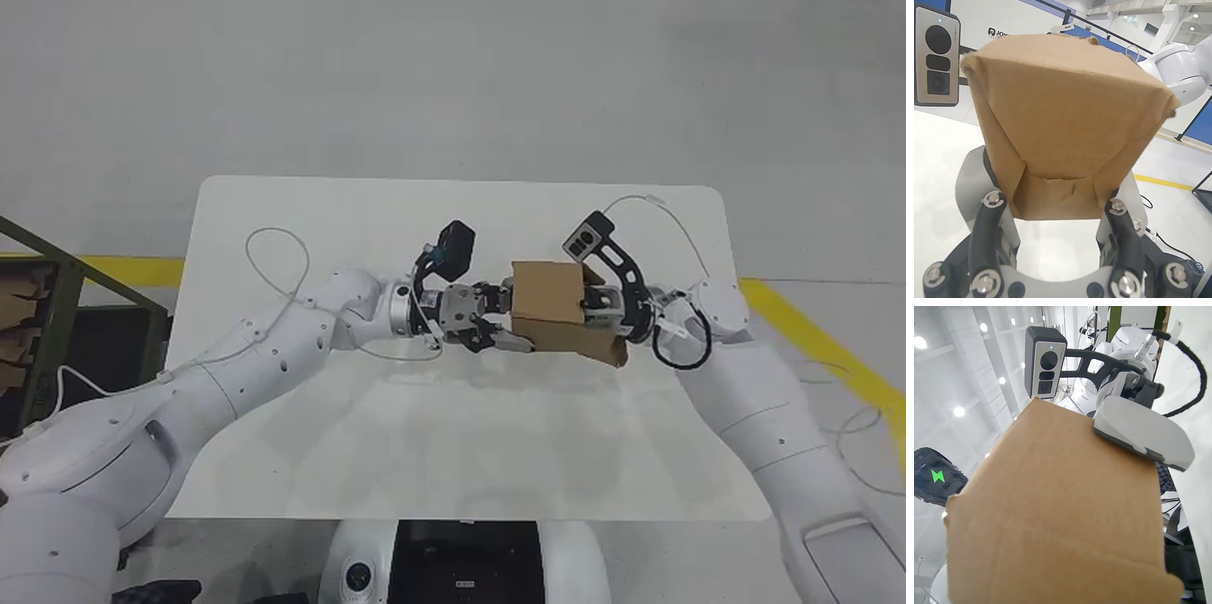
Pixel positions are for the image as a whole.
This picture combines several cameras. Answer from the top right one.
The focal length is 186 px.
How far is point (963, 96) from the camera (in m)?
2.052
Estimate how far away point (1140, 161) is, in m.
2.292
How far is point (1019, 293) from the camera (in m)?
0.059
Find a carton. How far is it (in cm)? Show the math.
Pixel: (1061, 120)
Opposite edges: (962, 60), (1126, 175)
Span in pixels = √((1126 - 962)² + (175 - 60)²) = 200 px
True span ≈ 8.7 cm
Depth = focal length · true span / span in pixels = 186 · 8.7 / 200 = 8.1 cm
